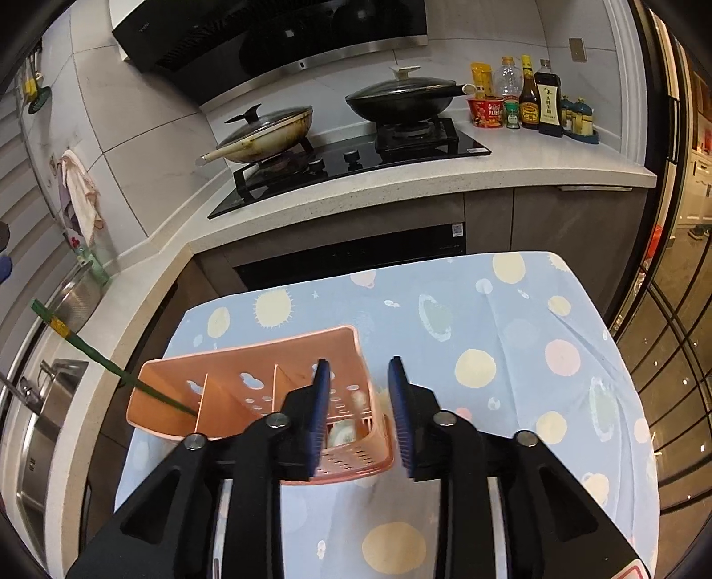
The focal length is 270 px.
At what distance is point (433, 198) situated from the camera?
528 mm

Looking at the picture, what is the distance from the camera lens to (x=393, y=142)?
0.68 meters

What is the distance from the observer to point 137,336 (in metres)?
0.43

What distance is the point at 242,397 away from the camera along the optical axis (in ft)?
0.69

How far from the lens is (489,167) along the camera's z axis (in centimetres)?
47.7

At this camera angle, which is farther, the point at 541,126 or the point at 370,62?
the point at 370,62

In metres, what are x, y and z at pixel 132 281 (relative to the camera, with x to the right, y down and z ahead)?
(-0.611, -0.050, 0.565)

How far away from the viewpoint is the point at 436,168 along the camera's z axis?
1.698ft

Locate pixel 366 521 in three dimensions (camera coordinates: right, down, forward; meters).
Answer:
(0.008, 0.195, 0.185)

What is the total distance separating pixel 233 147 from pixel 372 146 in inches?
15.69

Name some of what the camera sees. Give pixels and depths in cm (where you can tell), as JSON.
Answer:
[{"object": "green stick-like utensil", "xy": [89, 351]}, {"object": "pink basket", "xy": [249, 351], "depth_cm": 17.2}]

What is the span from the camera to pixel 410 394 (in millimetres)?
92

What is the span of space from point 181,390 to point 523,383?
331mm

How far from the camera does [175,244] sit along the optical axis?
2.077 ft

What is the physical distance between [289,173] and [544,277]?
2.246 feet

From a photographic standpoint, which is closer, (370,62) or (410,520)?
(410,520)

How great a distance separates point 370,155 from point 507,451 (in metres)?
0.74

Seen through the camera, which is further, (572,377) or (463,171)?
(463,171)
